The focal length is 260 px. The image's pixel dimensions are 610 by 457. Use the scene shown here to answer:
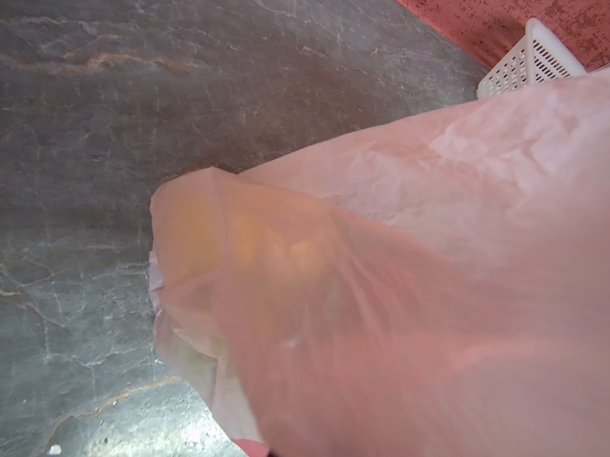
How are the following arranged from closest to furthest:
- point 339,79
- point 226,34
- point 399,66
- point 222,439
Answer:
point 222,439 → point 226,34 → point 339,79 → point 399,66

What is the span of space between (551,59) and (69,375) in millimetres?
772

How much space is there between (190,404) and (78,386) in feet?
0.268

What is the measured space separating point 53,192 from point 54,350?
0.360ft

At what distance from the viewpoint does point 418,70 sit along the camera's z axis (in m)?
0.423

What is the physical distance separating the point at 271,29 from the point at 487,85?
16.05 inches

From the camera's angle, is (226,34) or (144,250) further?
(226,34)

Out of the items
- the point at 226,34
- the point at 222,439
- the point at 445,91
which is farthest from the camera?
the point at 445,91

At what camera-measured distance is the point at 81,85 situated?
219 mm

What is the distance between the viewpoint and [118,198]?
220 mm

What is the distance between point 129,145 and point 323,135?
7.96 inches

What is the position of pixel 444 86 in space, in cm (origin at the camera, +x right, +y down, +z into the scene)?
(25.0, -23.7, 45.0)

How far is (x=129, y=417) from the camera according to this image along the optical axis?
0.205m

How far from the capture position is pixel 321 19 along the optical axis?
34.4cm

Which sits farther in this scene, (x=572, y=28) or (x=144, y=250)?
(x=572, y=28)

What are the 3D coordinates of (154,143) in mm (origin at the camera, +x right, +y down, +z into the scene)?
(-136, -72, 237)

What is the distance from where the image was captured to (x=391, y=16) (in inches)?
16.14

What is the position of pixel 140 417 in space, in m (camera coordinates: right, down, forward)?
(-0.130, 0.140, 0.208)

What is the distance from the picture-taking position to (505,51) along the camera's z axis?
516 mm

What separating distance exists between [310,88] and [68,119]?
240mm

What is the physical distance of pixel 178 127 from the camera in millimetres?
248

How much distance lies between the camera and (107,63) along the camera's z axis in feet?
0.753

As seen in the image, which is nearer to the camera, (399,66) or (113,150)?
(113,150)
